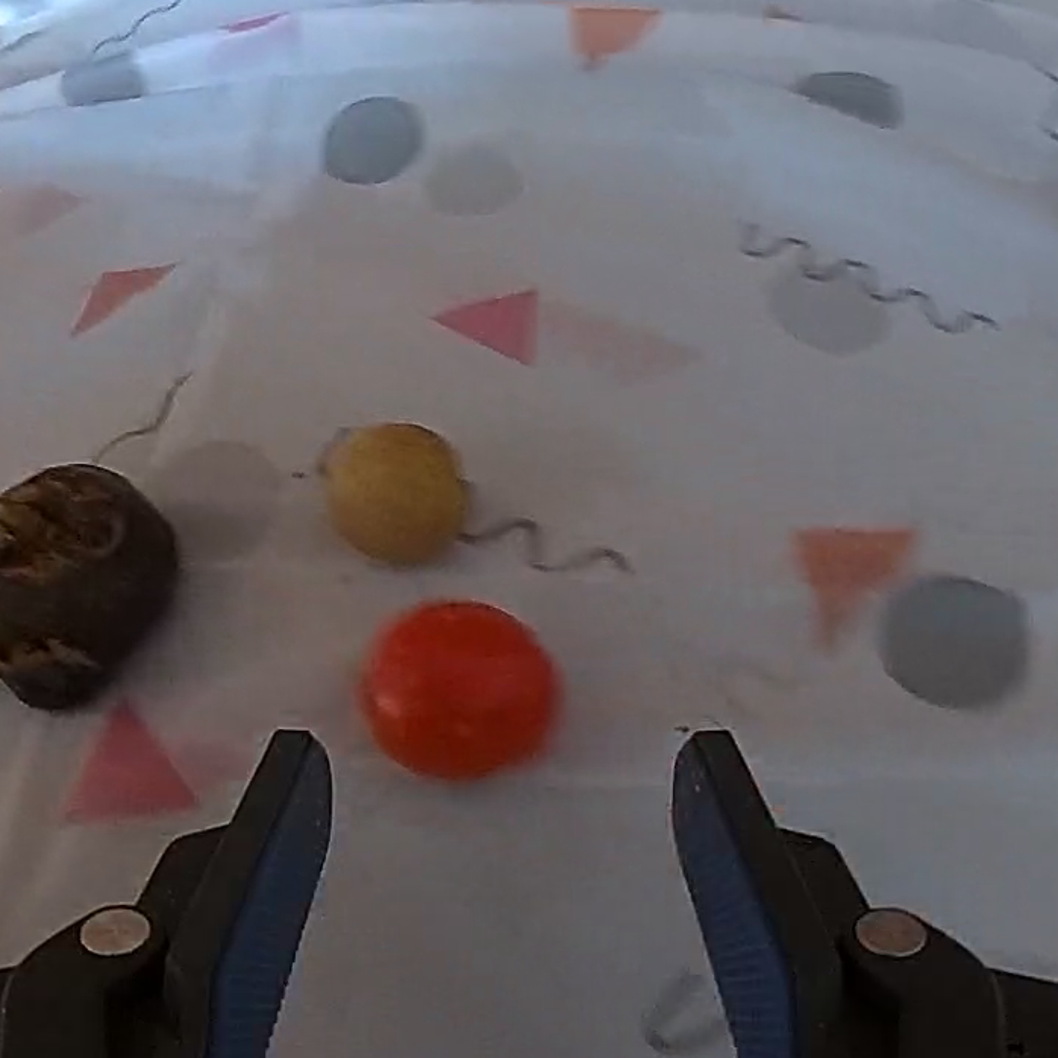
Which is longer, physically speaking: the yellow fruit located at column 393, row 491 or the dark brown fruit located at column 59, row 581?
dark brown fruit
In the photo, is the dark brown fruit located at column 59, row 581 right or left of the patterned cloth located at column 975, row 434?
left
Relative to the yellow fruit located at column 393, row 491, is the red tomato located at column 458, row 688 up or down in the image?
down
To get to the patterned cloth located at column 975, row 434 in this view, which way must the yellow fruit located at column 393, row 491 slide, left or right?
right
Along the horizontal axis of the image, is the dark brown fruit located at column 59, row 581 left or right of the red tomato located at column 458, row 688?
left
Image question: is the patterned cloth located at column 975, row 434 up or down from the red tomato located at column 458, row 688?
up
